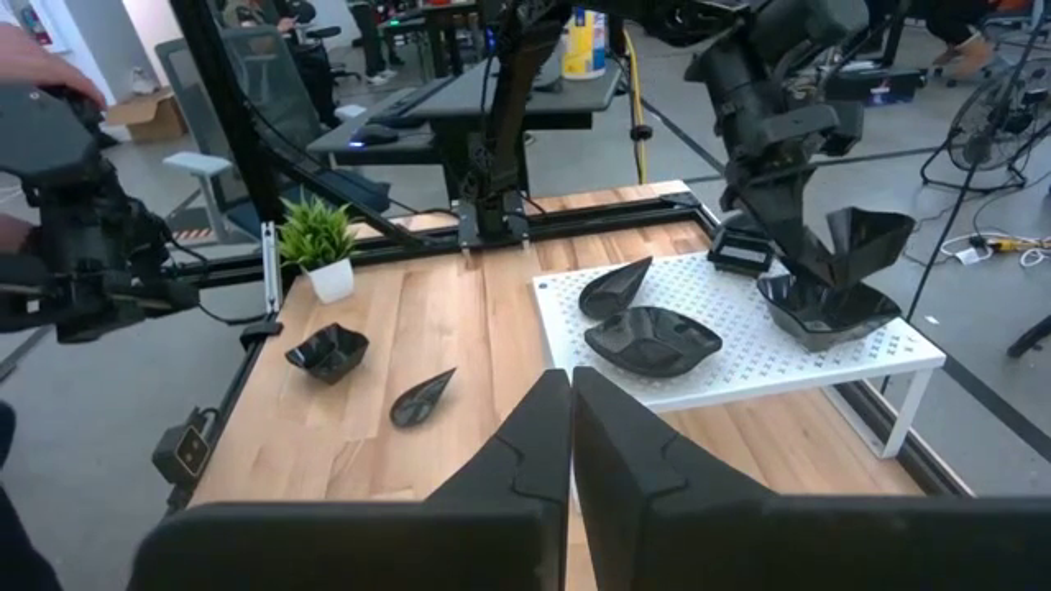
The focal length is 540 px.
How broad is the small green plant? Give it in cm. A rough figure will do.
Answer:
Approximately 10 cm.
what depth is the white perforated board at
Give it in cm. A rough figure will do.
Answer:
Approximately 45 cm.
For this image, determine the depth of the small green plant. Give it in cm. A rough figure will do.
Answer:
Approximately 79 cm.
